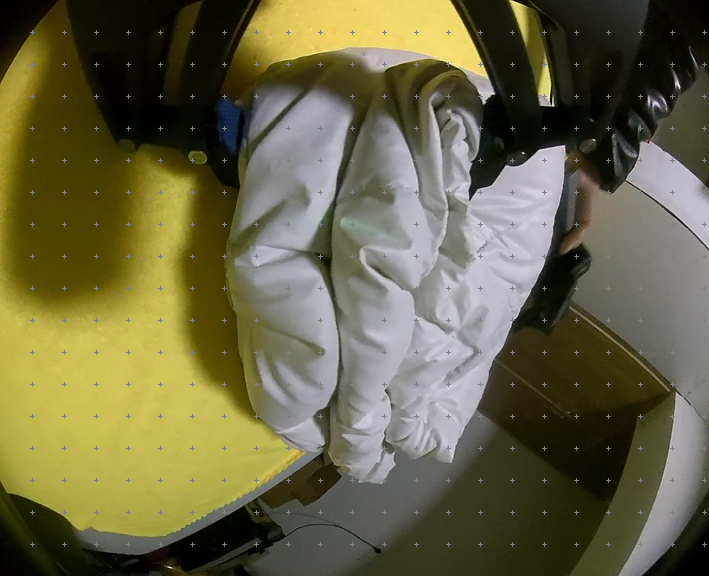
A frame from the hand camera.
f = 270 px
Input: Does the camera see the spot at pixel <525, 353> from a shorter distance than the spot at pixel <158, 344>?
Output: no
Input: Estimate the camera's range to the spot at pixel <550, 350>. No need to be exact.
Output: Measured from the camera, the spot at pixel <550, 350> is 110cm away.
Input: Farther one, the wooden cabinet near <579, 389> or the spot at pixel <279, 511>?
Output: As for the wooden cabinet near <579, 389> and the spot at pixel <279, 511>, the farther away is the spot at pixel <279, 511>.
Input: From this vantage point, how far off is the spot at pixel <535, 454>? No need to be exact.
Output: From where the picture was taken, the spot at pixel <535, 454> is about 152cm away.
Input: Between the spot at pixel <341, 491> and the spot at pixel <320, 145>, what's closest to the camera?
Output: The spot at pixel <341, 491> and the spot at pixel <320, 145> differ in depth, and the closer of them is the spot at pixel <320, 145>.
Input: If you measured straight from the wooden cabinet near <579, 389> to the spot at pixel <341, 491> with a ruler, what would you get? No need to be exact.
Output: A straight line from the wooden cabinet near <579, 389> to the spot at pixel <341, 491> would be 162cm long.
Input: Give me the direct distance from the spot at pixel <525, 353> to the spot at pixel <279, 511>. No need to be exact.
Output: The Euclidean distance from the spot at pixel <525, 353> to the spot at pixel <279, 511> measures 188cm.
